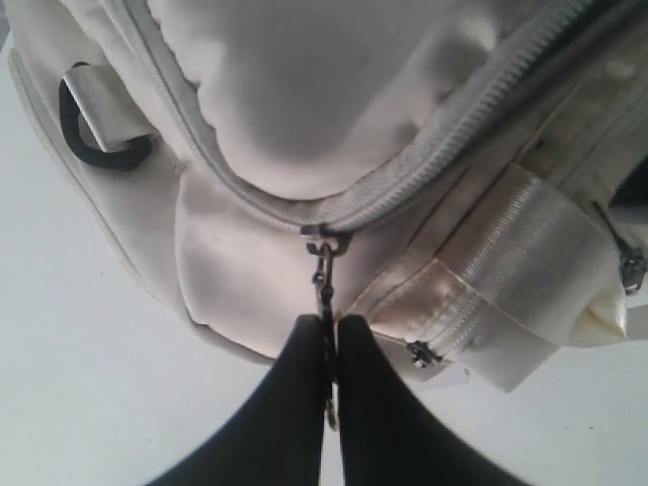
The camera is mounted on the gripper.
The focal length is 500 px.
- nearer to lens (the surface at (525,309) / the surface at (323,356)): surface at (323,356)
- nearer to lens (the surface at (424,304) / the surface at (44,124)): surface at (424,304)
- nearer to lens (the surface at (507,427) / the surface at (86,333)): surface at (507,427)
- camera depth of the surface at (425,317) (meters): 0.155
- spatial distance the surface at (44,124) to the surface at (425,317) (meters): 0.180
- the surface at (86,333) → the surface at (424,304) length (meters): 0.410
